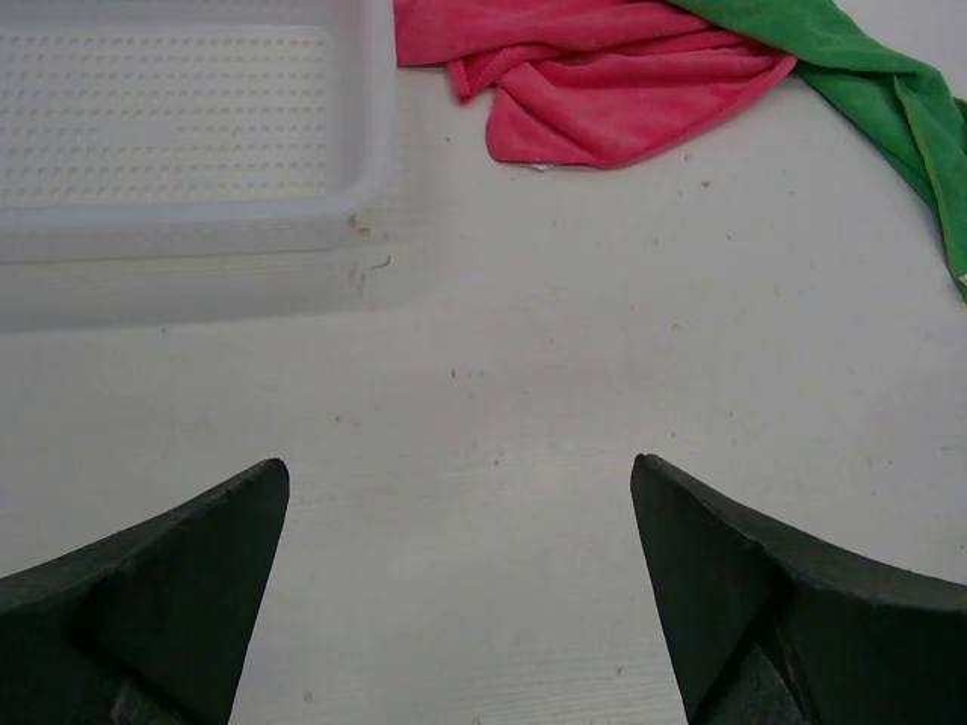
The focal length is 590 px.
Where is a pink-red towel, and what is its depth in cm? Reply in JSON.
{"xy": [602, 82], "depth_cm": 45.6}
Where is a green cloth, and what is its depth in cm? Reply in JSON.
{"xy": [892, 94], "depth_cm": 47.3}
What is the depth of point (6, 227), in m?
0.269
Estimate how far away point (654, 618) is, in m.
0.349
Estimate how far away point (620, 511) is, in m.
0.366
